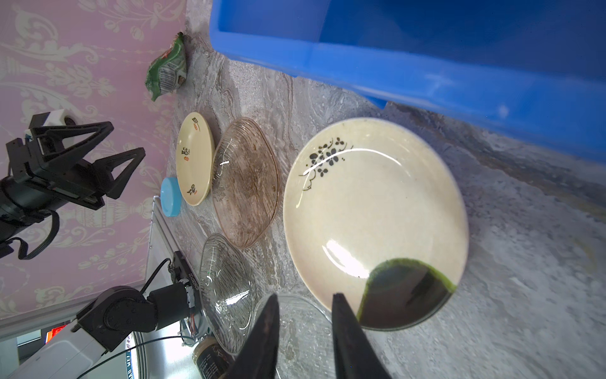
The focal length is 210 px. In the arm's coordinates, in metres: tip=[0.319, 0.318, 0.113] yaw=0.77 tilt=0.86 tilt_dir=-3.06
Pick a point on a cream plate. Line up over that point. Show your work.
Cream plate: at (375, 217)
Spot straight below the gripper: (302, 306)
Gap right in the picture ≈ -0.006 m (measured parallel to the ground, though from here the point appears right of the landing spot)
Gap up in the picture ≈ 0.028 m
Picture right, in the arm's axes = (cos(yaw), sin(yaw)) = (cos(0.77), sin(0.77)) = (0.718, 0.696)
Picture up, in the arm's axes = (-sin(yaw), cos(yaw)) = (-0.696, 0.718)
Move = gap right × picture right + gap up × picture up = -0.006 × (0.718, 0.696) + 0.028 × (-0.696, 0.718) = (-0.024, 0.016) m
Goal = tip + move = (0.319, 0.318) + (-0.024, 0.016) = (0.295, 0.334) m
Distance to move = √((-0.024)² + 0.016²) = 0.029 m
Lined up to begin with (within 0.02 m)? 0.029 ≥ 0.02, so no
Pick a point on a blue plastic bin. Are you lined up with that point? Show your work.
Blue plastic bin: at (476, 67)
Spot straight below the gripper: (302, 306)
Gap right in the picture ≈ 0.062 m
Gap up in the picture ≈ 0.076 m
Picture right, in the arm's axes = (cos(yaw), sin(yaw)) = (cos(0.77), sin(0.77)) = (0.718, 0.696)
Picture up, in the arm's axes = (-sin(yaw), cos(yaw)) = (-0.696, 0.718)
Move = gap right × picture right + gap up × picture up = 0.062 × (0.718, 0.696) + 0.076 × (-0.696, 0.718) = (-0.008, 0.098) m
Goal = tip + move = (0.319, 0.318) + (-0.008, 0.098) = (0.311, 0.416) m
Distance to move = √((-0.008)² + 0.098²) = 0.098 m
Lined up (within 0.02 m)? 0.098 ≥ 0.02, so no
